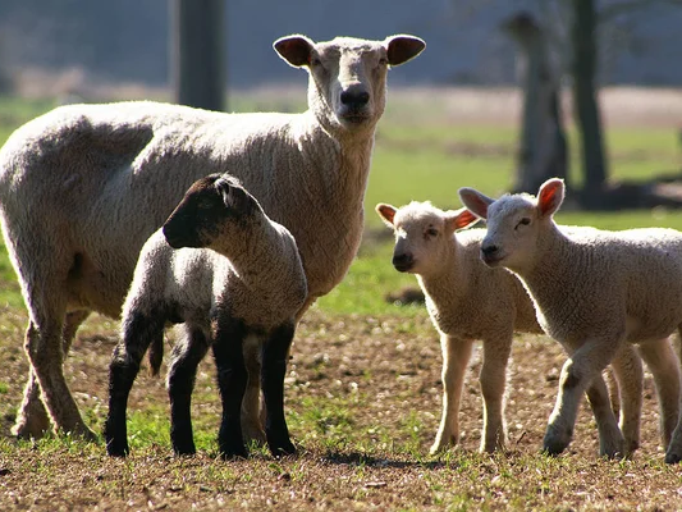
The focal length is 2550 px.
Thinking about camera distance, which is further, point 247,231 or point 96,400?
point 96,400

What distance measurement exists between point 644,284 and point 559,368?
4582 millimetres

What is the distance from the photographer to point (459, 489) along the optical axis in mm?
11763

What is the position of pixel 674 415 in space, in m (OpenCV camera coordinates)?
(2.06, 0.98, 15.72)

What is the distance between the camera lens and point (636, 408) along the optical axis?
15670mm

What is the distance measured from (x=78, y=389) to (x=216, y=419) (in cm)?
157

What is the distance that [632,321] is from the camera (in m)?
14.5

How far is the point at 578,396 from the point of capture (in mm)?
13743

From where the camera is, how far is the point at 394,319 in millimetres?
22451

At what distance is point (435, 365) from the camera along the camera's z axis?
19.2m

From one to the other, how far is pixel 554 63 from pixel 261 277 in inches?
1783

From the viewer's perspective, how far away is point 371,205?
168 ft

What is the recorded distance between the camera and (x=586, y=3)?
54348 mm

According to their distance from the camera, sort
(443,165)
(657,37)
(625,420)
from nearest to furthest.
(625,420), (657,37), (443,165)

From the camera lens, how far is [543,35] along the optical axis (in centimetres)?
5101

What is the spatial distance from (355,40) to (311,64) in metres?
0.36

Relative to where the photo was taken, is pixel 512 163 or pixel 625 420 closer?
pixel 625 420

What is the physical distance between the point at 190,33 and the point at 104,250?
17919 millimetres

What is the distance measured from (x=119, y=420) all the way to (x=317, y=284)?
69.9 inches

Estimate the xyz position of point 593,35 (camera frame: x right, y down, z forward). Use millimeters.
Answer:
(5354, -4688, 54098)

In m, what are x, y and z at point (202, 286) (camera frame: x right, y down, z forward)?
(-0.74, 0.16, 13.60)

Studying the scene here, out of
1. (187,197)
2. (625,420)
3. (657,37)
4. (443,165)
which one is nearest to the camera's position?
(187,197)

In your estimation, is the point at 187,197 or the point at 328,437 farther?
the point at 328,437
